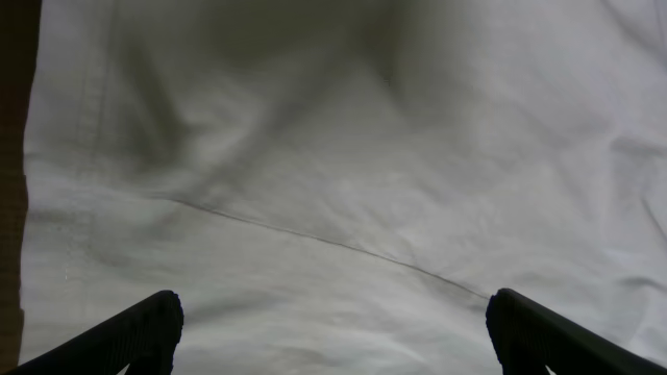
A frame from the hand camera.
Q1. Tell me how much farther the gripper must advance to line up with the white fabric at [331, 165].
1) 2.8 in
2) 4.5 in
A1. 1)

